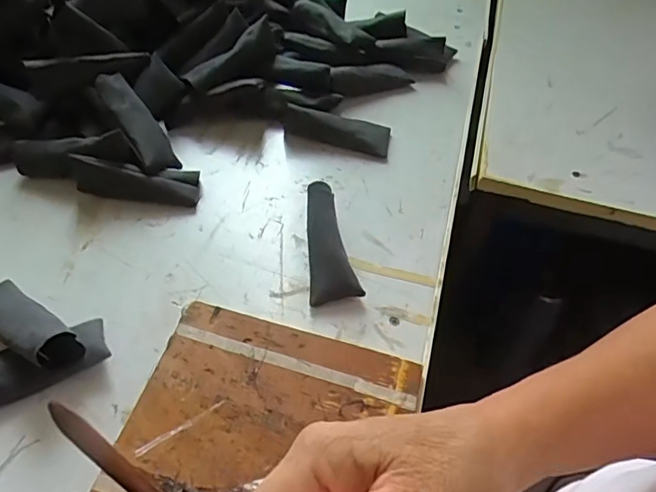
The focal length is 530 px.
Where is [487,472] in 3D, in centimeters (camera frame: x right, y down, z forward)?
(5.8, 8.2, 19.1)

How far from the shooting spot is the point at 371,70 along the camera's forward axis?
572mm

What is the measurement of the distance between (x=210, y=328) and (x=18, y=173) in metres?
0.24

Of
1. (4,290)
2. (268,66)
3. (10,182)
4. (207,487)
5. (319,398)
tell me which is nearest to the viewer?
(207,487)

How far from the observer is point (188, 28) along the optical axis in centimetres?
54.5

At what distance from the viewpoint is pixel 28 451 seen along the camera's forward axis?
33.5 cm

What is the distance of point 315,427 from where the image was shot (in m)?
0.20

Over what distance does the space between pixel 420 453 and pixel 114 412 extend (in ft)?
0.80

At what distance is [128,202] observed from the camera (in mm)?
464

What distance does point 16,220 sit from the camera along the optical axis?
456 mm

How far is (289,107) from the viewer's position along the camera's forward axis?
512 millimetres

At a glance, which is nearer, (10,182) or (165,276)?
(165,276)

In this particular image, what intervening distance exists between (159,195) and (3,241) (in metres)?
0.13

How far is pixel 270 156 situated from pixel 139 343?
219 mm

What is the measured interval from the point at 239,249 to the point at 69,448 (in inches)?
7.46

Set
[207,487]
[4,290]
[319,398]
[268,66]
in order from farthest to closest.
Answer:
[268,66]
[4,290]
[319,398]
[207,487]

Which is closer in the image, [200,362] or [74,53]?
[200,362]

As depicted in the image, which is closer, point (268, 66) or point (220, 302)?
point (220, 302)

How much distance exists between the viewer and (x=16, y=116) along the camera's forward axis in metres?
0.48

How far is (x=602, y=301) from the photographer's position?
0.86 meters

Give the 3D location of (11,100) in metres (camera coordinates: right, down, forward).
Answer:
(-0.287, -0.133, 0.480)

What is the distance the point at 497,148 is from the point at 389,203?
4.97 inches

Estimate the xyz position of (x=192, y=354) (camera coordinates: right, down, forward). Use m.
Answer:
(-0.095, 0.076, 0.369)
